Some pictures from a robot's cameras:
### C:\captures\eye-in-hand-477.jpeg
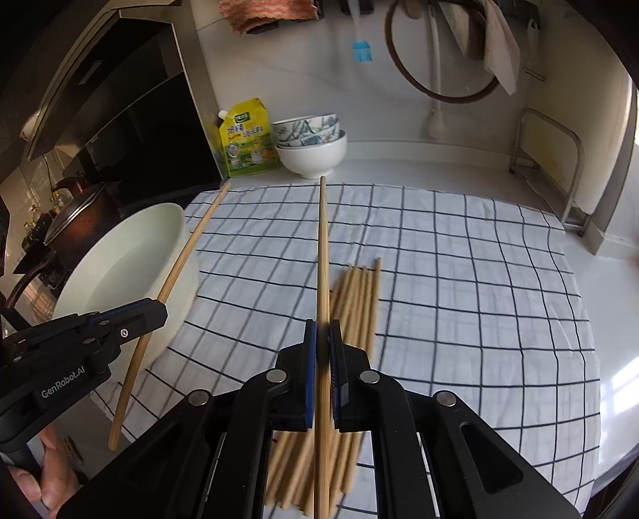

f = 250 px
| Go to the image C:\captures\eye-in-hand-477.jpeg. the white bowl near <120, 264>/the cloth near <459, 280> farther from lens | the white bowl |
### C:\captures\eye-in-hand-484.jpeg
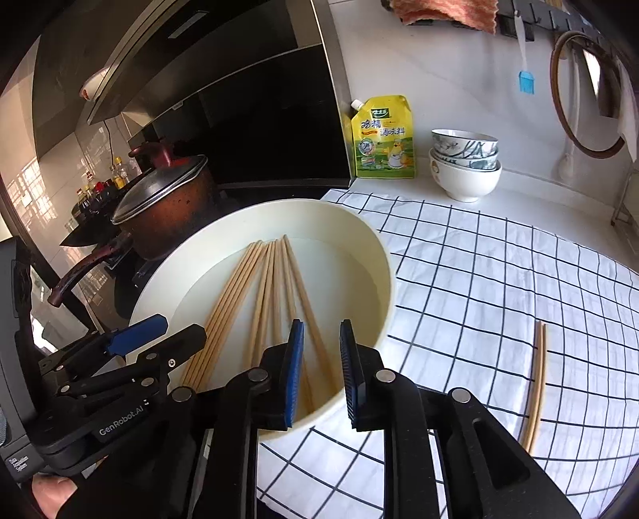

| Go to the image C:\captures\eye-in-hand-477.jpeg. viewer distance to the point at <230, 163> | 0.51 m |
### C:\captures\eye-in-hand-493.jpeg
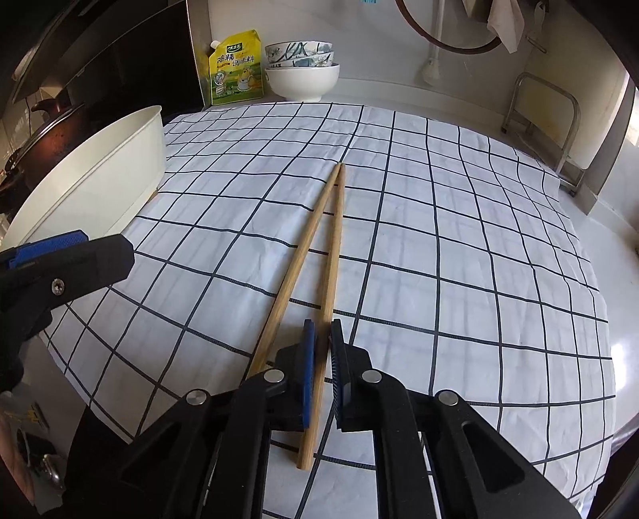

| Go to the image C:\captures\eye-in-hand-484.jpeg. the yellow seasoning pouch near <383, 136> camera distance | 0.43 m |
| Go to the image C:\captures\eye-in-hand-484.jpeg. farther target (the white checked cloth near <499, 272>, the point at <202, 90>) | the point at <202, 90> |
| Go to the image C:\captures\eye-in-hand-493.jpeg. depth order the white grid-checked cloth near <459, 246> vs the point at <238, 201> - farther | the point at <238, 201> |
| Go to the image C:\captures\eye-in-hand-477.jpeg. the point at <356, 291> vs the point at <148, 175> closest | the point at <356, 291> |
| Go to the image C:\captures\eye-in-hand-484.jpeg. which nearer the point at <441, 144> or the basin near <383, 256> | the basin near <383, 256> |
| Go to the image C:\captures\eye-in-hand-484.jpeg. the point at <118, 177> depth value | 0.75 m |
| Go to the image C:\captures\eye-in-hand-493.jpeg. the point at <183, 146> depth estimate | 0.28 m |
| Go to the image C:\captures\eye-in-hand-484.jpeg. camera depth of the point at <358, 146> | 0.45 m |
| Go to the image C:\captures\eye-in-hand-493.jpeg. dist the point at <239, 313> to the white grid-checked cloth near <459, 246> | 0.16 m |
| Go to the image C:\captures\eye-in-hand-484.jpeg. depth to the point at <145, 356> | 0.10 m |
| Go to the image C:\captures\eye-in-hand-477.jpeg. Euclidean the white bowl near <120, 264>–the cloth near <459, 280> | 0.52 m |
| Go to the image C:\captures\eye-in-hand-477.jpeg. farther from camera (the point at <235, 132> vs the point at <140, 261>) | the point at <235, 132> |
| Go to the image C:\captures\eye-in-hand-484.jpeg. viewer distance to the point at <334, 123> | 0.39 m |
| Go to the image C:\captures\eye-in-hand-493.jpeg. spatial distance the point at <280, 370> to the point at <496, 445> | 0.07 m |
